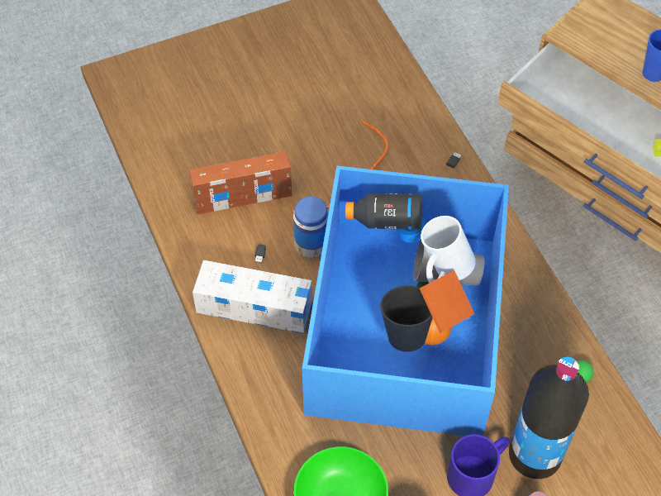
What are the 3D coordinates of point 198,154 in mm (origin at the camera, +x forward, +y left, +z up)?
(2258, 256, 182)

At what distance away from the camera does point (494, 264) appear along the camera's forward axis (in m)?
2.031

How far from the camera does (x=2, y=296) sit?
9.338 feet

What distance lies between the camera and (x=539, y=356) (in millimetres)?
2016

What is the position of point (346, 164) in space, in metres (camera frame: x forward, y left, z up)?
(2.245, -0.031, 0.162)

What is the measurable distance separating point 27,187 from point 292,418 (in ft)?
4.501

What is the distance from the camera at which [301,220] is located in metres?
2.035

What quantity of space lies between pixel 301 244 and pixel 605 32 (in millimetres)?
1086

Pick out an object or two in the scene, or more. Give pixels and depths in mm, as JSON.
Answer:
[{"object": "box", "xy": [241, 183], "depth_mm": 2131}, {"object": "bottle", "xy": [387, 211], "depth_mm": 1980}]

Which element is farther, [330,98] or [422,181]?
[330,98]

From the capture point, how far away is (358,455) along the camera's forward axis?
188.0cm

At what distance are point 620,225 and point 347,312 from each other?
41.49 inches

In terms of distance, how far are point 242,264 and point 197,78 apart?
0.463 meters

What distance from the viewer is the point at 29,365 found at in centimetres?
274.2

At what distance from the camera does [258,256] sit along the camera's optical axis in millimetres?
2120

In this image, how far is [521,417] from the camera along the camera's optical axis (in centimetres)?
179.2

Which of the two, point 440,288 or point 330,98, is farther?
point 330,98

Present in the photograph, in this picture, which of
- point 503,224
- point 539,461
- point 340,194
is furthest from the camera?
point 340,194
